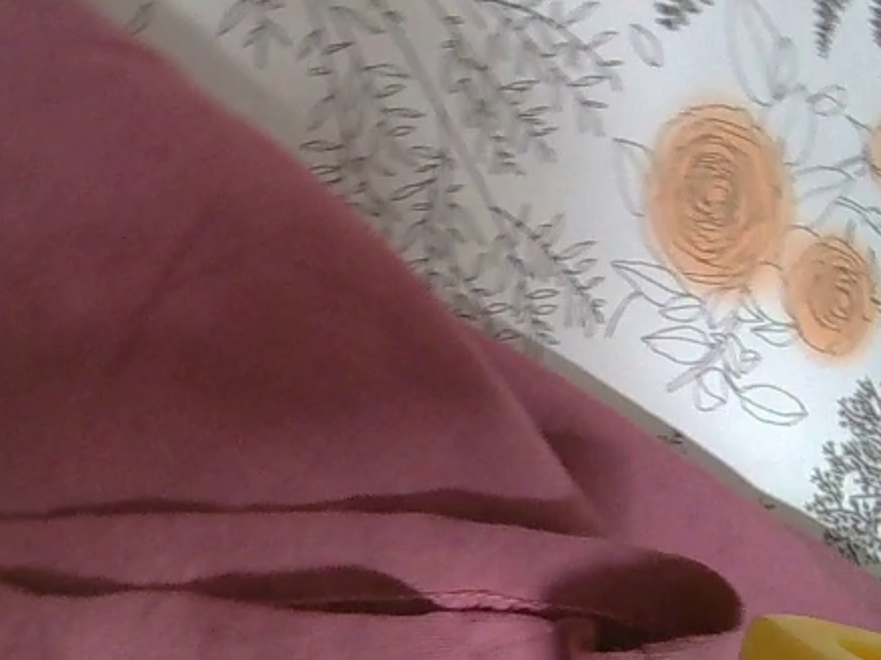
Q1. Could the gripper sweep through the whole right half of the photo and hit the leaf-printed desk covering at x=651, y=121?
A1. yes

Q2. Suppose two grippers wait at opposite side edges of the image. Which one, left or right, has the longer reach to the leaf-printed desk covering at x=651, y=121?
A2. left

